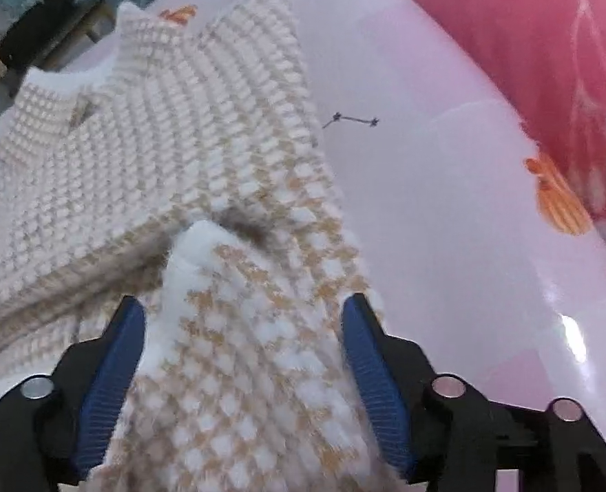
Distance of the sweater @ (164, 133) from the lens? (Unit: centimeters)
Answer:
approximately 23.6 cm
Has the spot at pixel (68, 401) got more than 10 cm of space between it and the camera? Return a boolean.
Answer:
false
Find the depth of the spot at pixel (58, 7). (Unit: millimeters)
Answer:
approximately 956 mm
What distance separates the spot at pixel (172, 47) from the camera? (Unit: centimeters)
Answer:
approximately 30.2 cm
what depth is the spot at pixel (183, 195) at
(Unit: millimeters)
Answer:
approximately 186 mm
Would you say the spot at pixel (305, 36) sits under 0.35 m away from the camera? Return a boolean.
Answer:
true
